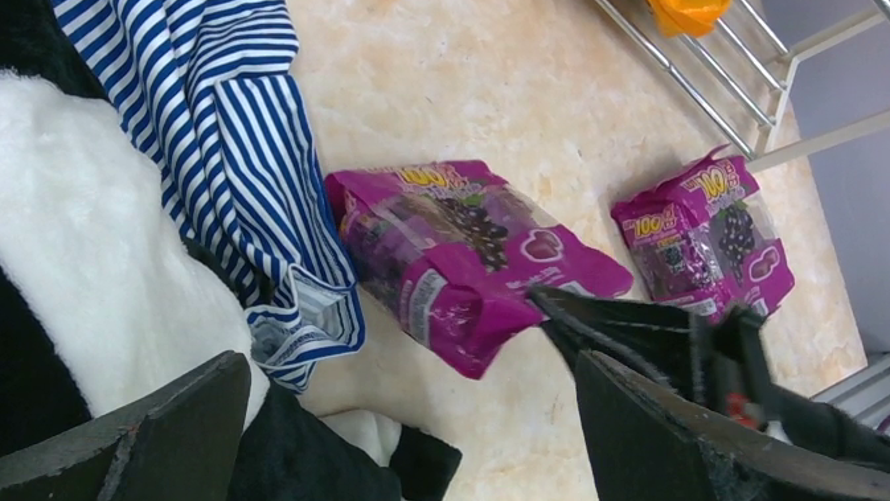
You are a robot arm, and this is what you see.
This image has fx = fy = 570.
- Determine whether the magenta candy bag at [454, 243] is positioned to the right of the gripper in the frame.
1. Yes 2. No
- 1
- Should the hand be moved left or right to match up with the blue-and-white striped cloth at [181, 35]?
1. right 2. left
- 2
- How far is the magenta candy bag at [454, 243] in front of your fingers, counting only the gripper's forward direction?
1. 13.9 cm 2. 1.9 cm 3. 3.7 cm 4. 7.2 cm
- 1
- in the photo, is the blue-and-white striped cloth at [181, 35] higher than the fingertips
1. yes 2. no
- 1
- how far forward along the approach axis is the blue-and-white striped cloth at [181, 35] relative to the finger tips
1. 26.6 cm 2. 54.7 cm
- 1
